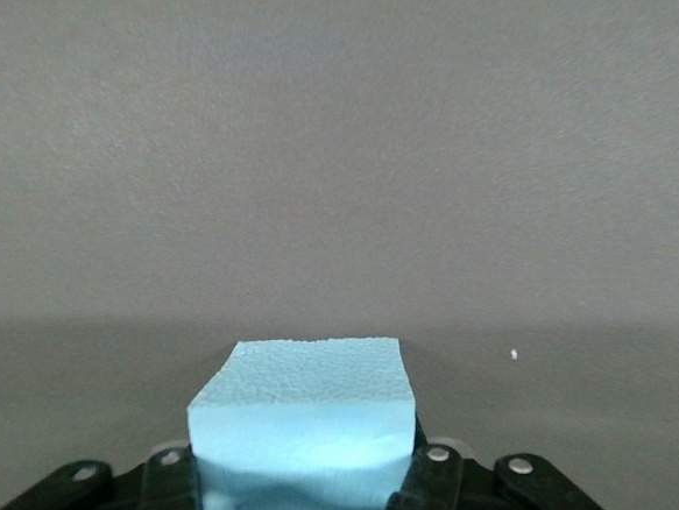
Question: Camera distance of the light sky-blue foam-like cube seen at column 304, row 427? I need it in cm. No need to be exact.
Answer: 11

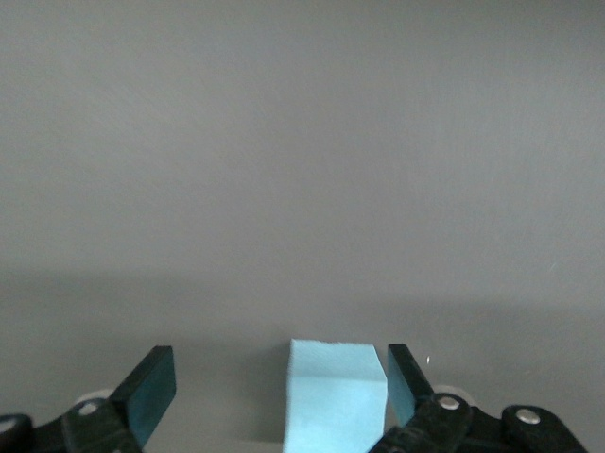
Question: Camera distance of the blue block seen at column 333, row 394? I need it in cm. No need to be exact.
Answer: 22

